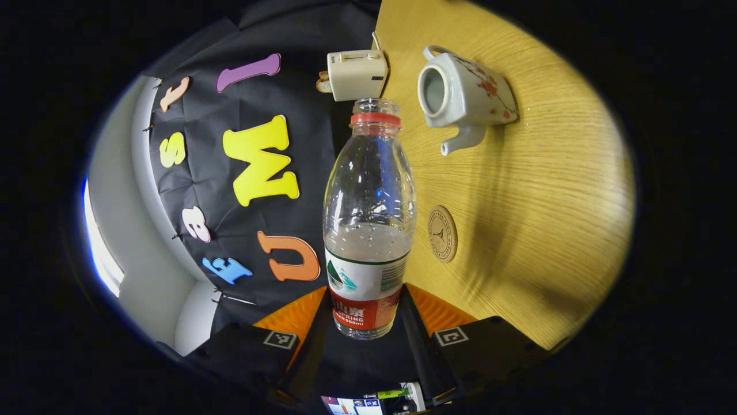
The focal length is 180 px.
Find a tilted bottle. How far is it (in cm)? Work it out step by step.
Position in the image: (368, 219)
Endpoints: (323, 219), (415, 219)
Apparent span = 415 - 323 = 92 px
True span: about 5.3 cm
Depth = focal length * true span / apparent span = 180 * 5.3 / 92 = 10.4 cm
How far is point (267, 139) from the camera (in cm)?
56.0
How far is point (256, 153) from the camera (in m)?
0.57
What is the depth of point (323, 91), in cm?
51.4
